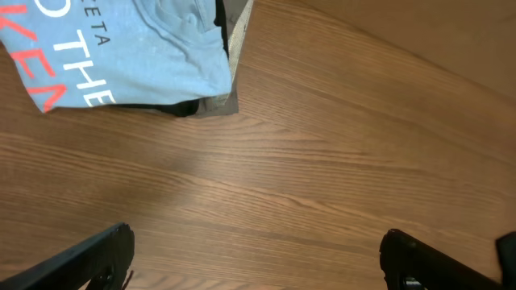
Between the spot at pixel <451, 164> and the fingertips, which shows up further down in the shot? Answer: the fingertips
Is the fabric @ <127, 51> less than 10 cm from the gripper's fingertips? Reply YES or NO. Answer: NO
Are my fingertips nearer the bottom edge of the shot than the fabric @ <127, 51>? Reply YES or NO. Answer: YES
